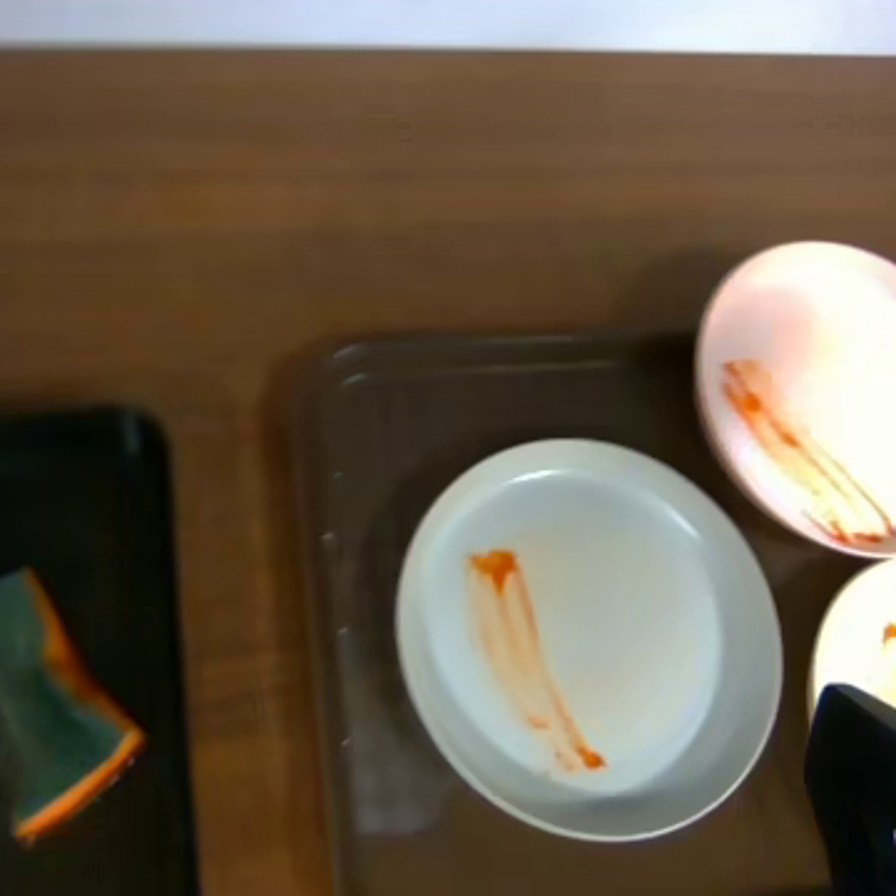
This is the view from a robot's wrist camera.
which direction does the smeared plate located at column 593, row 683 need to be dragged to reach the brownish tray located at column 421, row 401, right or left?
Left.
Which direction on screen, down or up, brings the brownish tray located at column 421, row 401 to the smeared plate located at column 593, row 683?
Down.
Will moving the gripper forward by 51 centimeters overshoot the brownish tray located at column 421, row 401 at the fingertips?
Yes.
